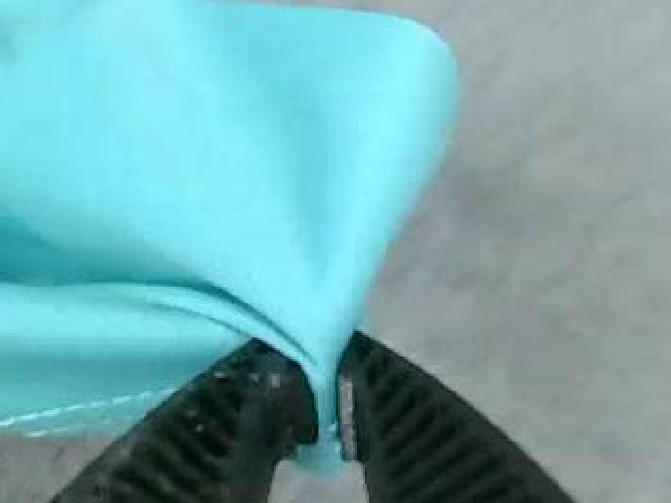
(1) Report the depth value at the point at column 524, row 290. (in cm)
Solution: 39.1
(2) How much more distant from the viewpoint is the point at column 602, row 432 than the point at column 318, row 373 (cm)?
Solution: 26.7
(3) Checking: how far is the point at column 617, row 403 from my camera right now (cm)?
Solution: 40.3
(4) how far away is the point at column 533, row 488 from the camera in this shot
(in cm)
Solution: 9.7
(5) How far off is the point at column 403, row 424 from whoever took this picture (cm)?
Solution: 11.1
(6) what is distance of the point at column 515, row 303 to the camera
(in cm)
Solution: 38.8
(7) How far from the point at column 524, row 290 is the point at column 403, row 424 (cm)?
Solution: 29.0
